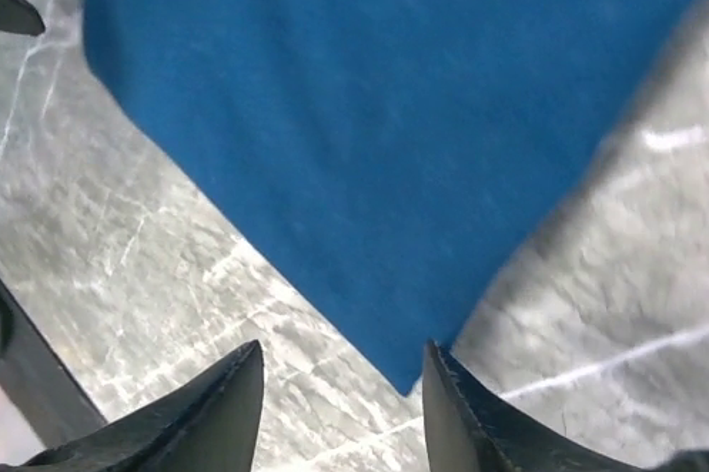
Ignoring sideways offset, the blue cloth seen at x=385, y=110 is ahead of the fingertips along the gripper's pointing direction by 3.1in.
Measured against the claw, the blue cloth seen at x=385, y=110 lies right.
